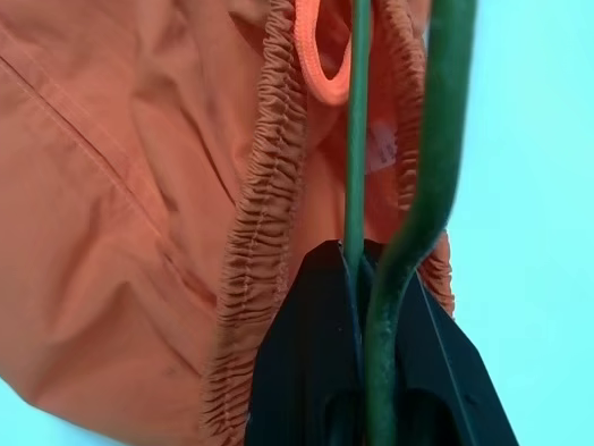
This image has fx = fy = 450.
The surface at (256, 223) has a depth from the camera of 0.099 m.
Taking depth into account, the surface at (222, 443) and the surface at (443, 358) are 0.075 m apart.
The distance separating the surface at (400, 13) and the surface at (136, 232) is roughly 0.113 m.
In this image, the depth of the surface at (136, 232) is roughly 0.159 m.
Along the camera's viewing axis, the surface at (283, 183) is 0.098 m out.
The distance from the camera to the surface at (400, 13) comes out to 0.093 m.
